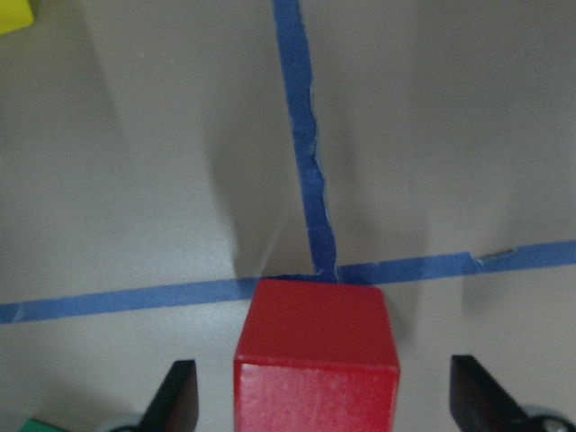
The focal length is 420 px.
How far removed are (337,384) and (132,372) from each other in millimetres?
111

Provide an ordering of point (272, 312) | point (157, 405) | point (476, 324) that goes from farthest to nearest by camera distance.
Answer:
1. point (476, 324)
2. point (272, 312)
3. point (157, 405)

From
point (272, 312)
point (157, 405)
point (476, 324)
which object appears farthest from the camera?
point (476, 324)

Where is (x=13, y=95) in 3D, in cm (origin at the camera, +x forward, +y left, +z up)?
(15.3, 10.2, 4.4)

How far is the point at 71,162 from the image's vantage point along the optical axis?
16.0cm

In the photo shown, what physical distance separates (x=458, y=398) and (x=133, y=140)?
14.5 cm

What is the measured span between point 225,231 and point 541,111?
119mm

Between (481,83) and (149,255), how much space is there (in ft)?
0.45

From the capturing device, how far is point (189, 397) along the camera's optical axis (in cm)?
13.7

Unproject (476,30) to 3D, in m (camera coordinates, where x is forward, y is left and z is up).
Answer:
(0.132, -0.059, 0.059)

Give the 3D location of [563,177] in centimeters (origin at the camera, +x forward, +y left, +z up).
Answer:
(14.5, -9.5, 1.3)

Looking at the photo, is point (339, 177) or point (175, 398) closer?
point (175, 398)

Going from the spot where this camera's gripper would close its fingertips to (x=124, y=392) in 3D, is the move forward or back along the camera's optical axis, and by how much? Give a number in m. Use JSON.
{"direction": "forward", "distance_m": 0.035}

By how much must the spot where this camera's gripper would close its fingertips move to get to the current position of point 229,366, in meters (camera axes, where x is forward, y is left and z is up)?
(0.024, 0.039, -0.009)

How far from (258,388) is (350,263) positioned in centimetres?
6.0

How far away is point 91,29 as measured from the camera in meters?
0.14

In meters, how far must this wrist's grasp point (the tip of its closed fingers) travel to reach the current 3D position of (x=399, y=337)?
0.04

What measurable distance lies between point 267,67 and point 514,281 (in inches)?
4.75

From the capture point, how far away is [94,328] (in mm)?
184

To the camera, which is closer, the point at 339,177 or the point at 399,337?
the point at 339,177

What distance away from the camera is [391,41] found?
0.14 meters

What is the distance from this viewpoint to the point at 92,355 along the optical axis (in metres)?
0.19

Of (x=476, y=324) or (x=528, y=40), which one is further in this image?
(x=476, y=324)

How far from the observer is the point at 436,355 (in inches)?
6.82

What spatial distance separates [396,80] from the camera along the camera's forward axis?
139 millimetres

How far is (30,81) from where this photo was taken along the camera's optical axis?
5.93 inches

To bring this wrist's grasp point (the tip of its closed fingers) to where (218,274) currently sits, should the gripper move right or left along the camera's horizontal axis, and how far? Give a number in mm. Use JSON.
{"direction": "left", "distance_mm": 41}
